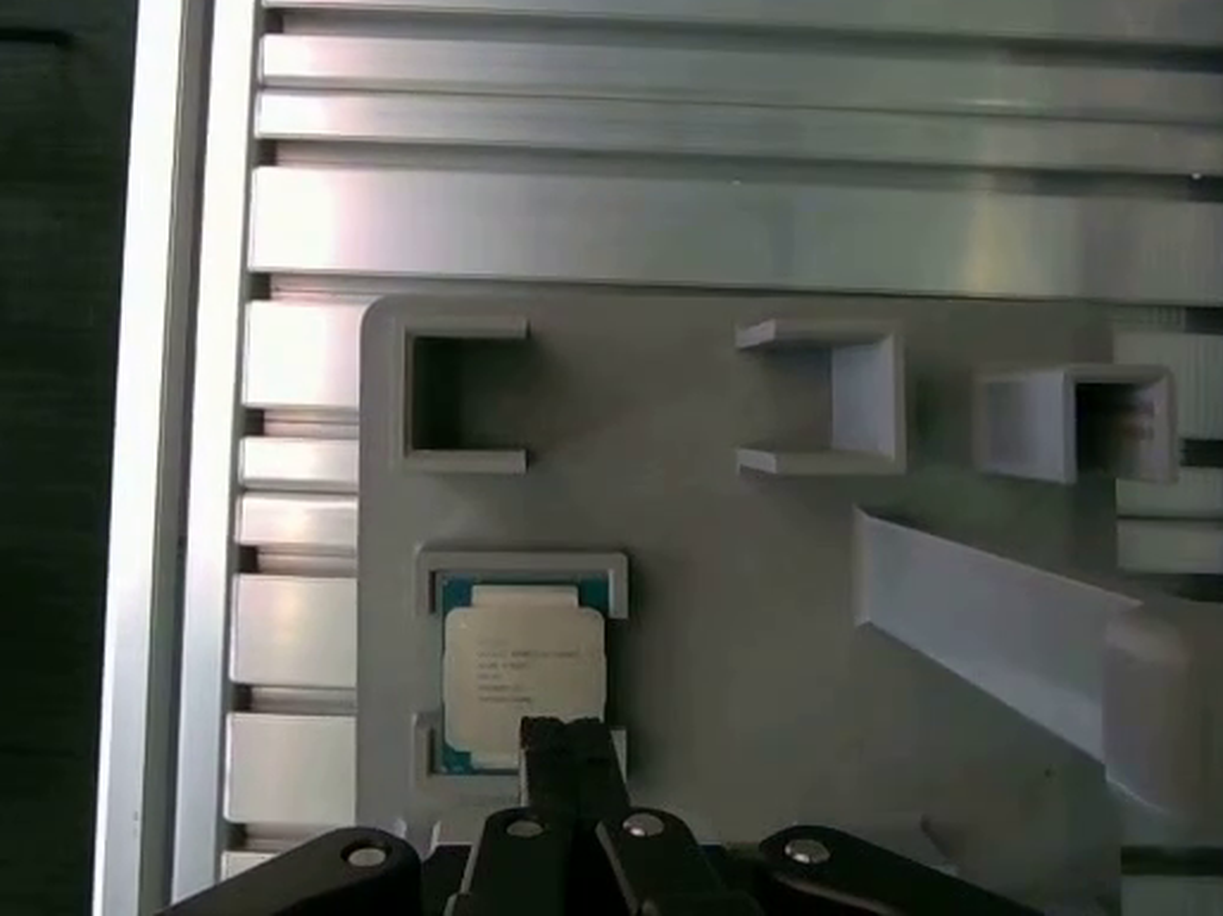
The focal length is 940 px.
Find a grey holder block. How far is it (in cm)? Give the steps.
Location: (1062, 422)
Edge pixels: (1076, 365), (1076, 479)
Apparent size = 479 − 365 = 114 px
Actual size ≈ 2.8 cm
Depth = focal length × actual size ÷ apparent size = 940 × 2.8 ÷ 114 = 23.1 cm
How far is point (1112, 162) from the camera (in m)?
0.28
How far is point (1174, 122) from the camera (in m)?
0.28
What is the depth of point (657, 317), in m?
0.27
